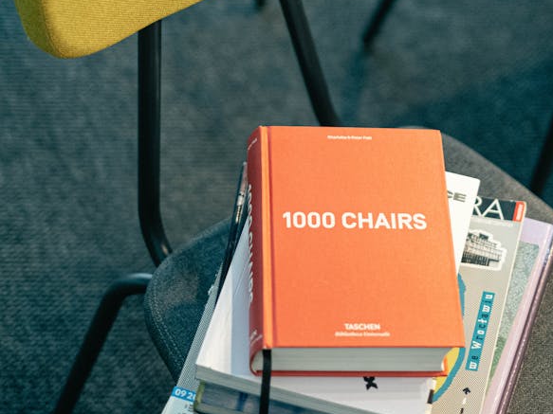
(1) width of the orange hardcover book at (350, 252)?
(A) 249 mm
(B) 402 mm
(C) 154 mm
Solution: C
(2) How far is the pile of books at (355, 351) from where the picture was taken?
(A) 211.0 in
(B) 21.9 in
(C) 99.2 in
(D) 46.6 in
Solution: D
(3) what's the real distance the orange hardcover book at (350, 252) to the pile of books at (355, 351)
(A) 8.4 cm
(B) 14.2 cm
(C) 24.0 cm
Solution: A
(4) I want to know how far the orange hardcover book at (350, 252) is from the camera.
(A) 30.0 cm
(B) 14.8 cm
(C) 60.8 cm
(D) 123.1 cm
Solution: D
